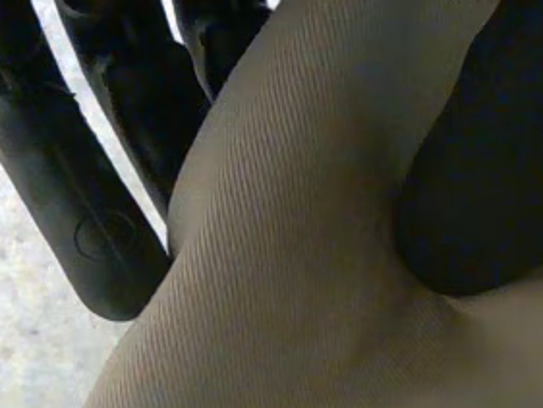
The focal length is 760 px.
The scene depth at the spot at (x=58, y=308) is 764 mm.
The spot at (x=47, y=310) lies at roughly 760 mm from the camera.
In this image, the depth of the spot at (x=20, y=211) is roughly 782 mm.
The spot at (x=10, y=209) sits 779 mm from the camera.
